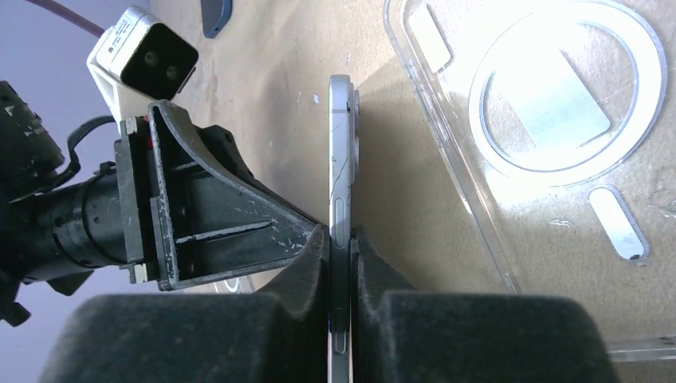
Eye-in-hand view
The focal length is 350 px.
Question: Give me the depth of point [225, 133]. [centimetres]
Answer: 23.1 cm.

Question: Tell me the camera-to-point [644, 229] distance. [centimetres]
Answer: 9.2 cm.

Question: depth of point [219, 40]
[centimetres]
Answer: 34.8 cm.

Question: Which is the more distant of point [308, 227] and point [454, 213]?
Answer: Point [308, 227].

